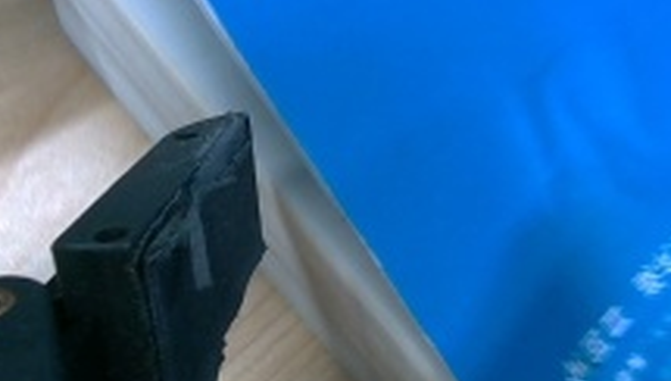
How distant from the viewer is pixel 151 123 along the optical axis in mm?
147

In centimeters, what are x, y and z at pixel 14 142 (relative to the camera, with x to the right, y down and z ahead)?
(-6.4, -1.0, 14.9)

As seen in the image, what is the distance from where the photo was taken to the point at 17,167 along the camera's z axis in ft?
0.48

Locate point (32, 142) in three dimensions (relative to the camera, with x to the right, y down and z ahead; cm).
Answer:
(-6.1, -1.0, 14.9)

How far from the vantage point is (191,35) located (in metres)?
0.12

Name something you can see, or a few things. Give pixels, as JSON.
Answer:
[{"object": "book", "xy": [528, 110]}]

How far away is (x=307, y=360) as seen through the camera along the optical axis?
0.458 feet

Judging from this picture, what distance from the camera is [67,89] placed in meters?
0.15

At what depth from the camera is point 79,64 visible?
15.7 cm

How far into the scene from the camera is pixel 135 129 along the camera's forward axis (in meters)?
0.15

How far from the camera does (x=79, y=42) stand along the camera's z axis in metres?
0.15
